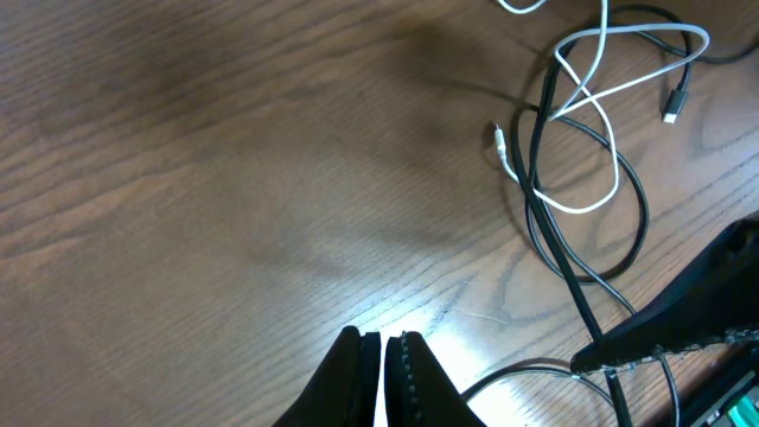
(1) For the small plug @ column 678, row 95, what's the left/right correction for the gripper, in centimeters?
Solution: It comes to 25.4 centimeters to the right.
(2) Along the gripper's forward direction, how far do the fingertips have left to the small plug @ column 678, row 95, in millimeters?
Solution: 267 millimeters or so.
